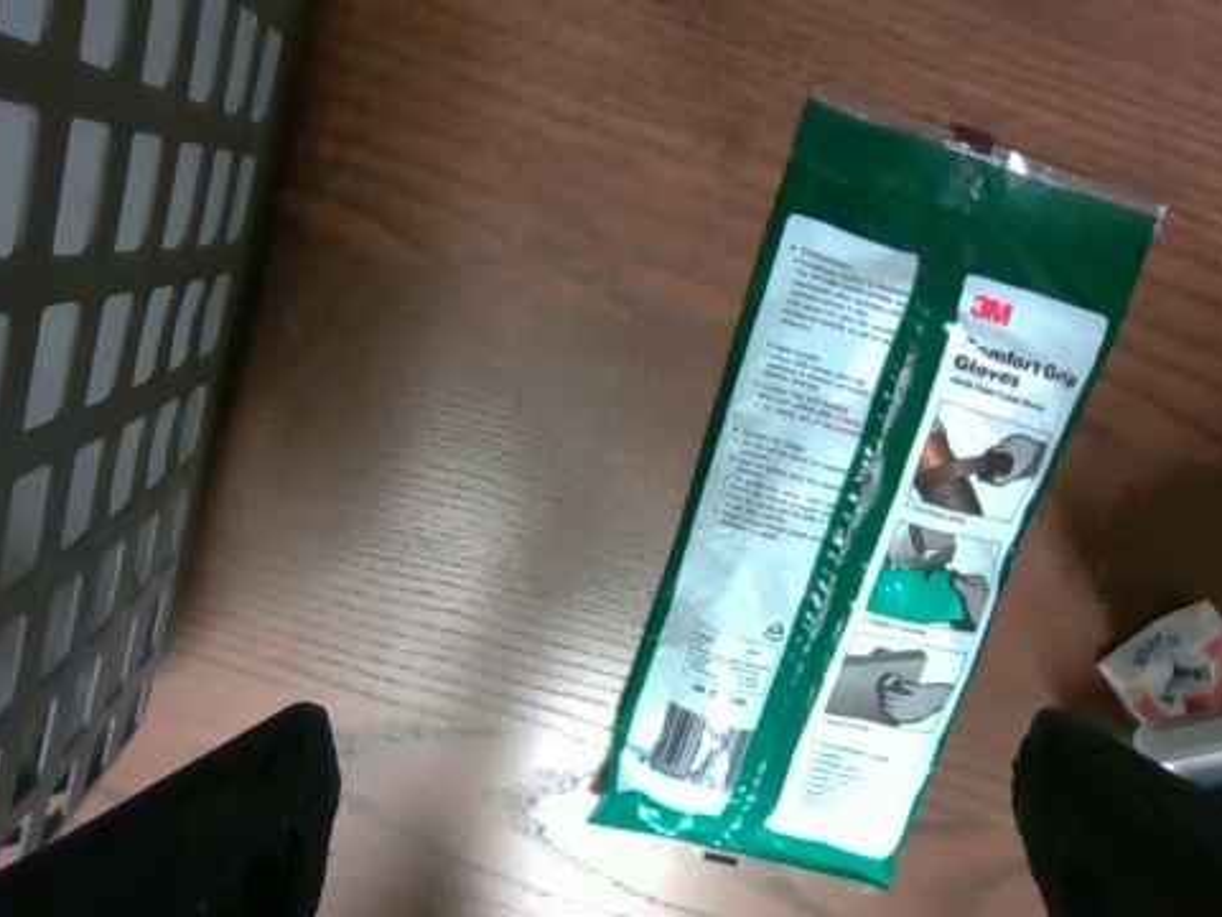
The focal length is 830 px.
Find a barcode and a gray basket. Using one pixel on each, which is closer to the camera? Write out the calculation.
Barcode: pixel (696, 755), depth ≈ 34.2 cm
Gray basket: pixel (62, 128), depth ≈ 14.8 cm
Depths: 14.8 < 34.2
Closer to the camera: gray basket
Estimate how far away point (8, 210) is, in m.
0.140
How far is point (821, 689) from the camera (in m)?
0.334
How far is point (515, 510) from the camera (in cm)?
32.8
